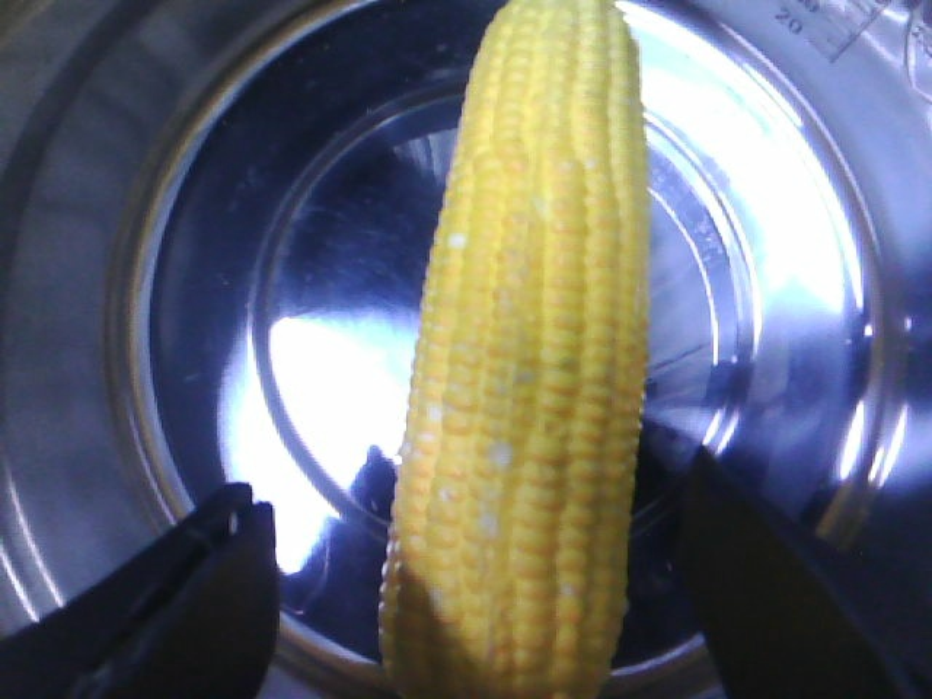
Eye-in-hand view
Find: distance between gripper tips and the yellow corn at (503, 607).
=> Approximately 1.5 cm
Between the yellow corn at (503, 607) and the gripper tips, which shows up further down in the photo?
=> The yellow corn at (503, 607)
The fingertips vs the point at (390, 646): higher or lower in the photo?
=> Higher
